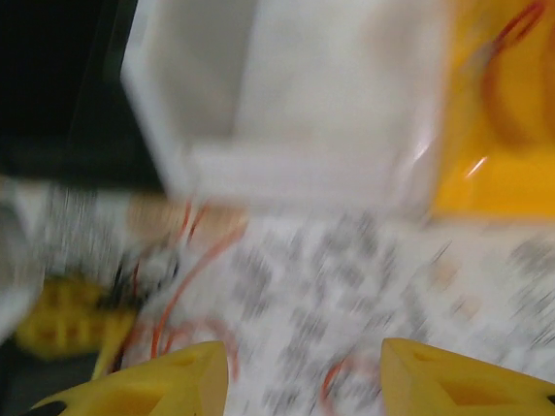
[request] To drag the adjoining yellow bin at <526, 123> toward the middle of the image, which side of it do you hold, left or right? Format: JSON
[reply] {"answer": "left"}
[request] If the camera were level and pointing due north, would the adjoining yellow bin at <526, 123> be toward the east or west? Format: JSON
[reply] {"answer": "east"}
